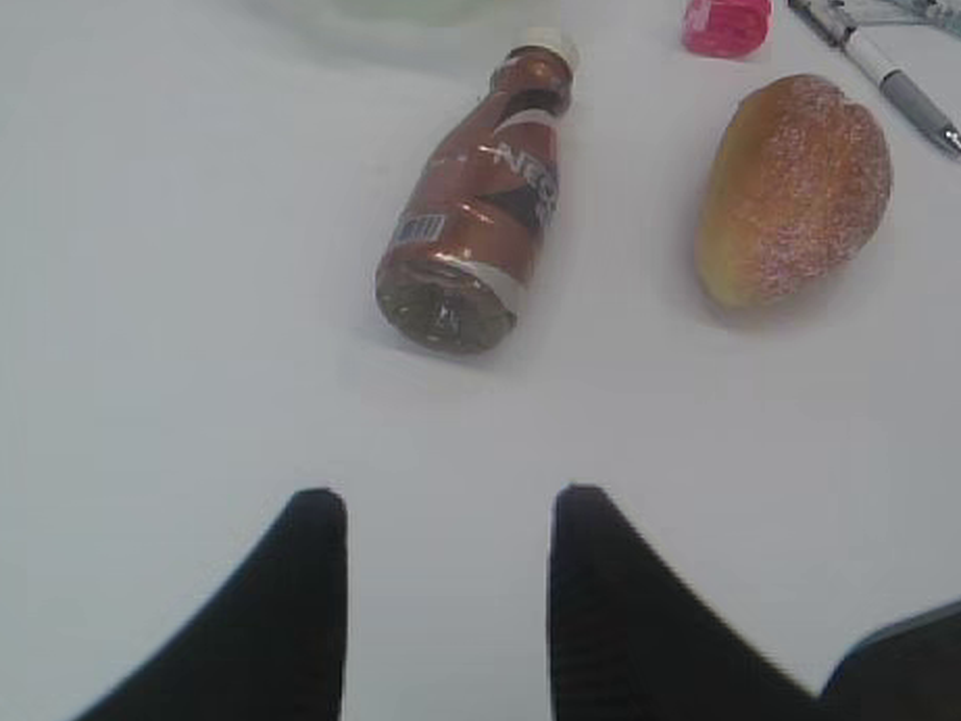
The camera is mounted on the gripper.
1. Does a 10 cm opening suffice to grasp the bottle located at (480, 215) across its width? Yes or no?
yes
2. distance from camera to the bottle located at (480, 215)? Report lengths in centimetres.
39.0 cm
